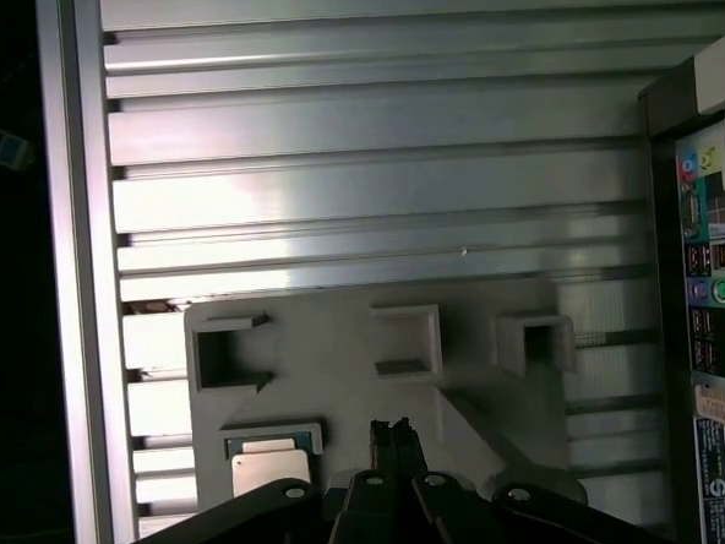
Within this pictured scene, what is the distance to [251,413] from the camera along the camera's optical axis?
279mm

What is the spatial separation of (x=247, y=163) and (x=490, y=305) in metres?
0.165

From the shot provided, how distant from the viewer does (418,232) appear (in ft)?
0.947

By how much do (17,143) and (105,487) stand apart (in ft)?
3.627

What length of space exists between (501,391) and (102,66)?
30.4 cm

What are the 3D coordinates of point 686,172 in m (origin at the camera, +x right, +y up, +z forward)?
(0.180, 0.055, 0.266)

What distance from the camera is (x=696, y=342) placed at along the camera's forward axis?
0.268m

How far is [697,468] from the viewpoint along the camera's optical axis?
273 millimetres

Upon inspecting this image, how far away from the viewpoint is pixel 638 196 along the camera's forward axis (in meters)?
0.291

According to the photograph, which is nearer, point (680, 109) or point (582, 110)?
point (680, 109)

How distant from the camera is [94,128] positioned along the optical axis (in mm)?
286

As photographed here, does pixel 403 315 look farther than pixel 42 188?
No

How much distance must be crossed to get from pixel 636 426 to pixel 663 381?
33 millimetres

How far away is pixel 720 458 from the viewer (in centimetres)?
27.2

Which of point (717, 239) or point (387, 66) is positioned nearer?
point (717, 239)

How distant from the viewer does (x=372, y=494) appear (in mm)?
105

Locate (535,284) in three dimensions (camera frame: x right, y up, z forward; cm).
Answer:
(10.2, -0.8, 28.5)

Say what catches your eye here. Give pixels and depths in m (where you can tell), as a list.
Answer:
- grey holder plate [345,391]: 0.280 m
- cpu [271,473]
- ribbed table [345,188]: 0.288 m
